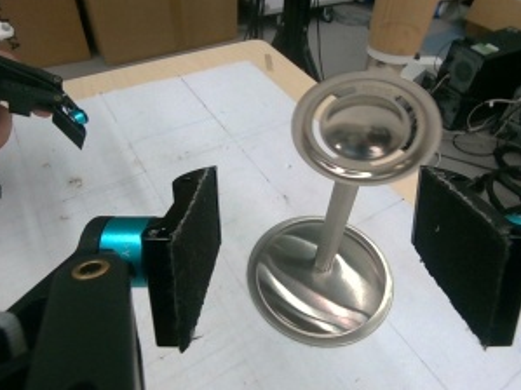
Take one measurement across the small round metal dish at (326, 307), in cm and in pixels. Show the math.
Actual span ≈ 14.4 cm
Edges: (248, 282), (391, 282)
Span in the image = 391 - 248 = 143 px
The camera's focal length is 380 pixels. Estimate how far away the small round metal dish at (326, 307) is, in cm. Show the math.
Distance from the camera = focal length · actual span / span in the image = 380 · 14.4 / 143 = 38.3 cm
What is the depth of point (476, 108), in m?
1.560
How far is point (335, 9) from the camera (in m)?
2.717
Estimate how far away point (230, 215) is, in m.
0.436
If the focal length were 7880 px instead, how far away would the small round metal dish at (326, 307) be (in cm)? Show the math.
Distance from the camera = focal length · actual span / span in the image = 7880 · 14.4 / 143 = 793.5 cm
